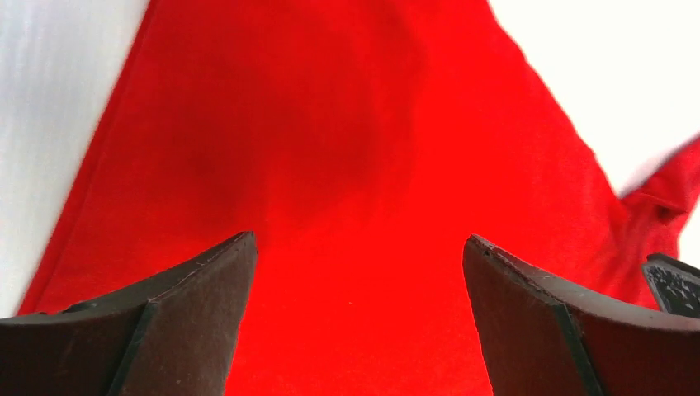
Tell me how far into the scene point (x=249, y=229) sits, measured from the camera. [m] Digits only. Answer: 0.167
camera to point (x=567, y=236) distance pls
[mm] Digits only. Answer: 294
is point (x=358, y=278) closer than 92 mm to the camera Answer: No.
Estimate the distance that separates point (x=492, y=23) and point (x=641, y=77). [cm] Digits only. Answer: 16.8
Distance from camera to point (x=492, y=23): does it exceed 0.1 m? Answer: Yes.
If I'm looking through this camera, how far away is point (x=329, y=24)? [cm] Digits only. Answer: 15.2
